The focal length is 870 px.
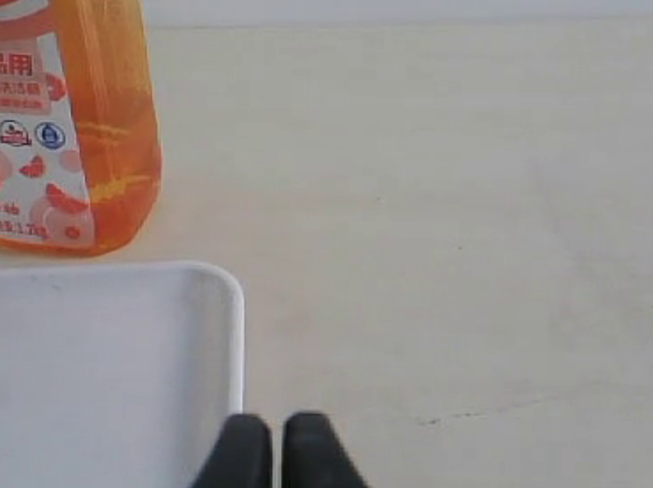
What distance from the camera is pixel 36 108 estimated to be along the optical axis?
0.375 meters

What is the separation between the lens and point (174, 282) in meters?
0.411

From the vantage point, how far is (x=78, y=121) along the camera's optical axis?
38.8 centimetres

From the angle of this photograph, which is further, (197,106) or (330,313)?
(197,106)

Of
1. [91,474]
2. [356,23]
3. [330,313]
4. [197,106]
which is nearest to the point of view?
[91,474]

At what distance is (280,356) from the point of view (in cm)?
38.0

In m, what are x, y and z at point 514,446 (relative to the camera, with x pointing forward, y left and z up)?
(0.342, -0.072, -0.078)

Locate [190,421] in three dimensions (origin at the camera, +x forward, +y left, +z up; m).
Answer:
(0.349, 0.055, -0.071)

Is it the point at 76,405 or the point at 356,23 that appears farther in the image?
the point at 356,23

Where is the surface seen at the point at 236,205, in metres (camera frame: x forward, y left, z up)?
(0.474, 0.049, 0.021)

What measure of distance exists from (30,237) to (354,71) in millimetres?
272

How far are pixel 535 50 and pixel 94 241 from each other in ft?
1.184

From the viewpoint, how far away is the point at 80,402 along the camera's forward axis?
356 millimetres

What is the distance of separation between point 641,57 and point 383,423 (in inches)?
15.31

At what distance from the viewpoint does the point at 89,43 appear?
36.7cm

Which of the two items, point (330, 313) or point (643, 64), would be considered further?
point (643, 64)

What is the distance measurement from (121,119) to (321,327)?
13.4 cm

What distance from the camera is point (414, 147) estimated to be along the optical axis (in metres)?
0.523

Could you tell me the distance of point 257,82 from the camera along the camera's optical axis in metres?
0.594

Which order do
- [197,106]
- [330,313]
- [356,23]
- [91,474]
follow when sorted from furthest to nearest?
[356,23]
[197,106]
[330,313]
[91,474]

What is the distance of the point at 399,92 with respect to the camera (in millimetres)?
581

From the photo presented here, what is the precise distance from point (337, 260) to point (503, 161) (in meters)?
0.134

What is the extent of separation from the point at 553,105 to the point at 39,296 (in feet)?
1.114
